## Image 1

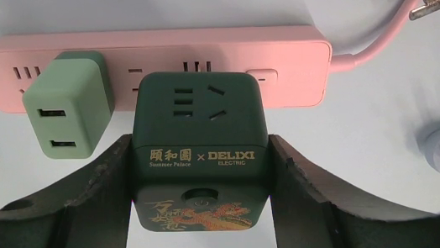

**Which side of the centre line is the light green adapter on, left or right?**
left

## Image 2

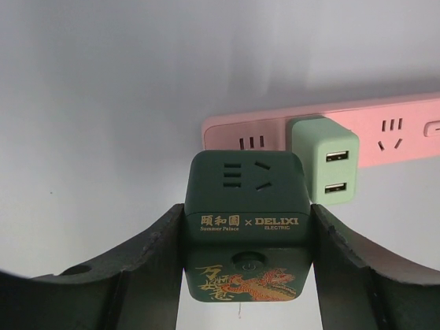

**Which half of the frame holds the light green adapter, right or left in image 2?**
right

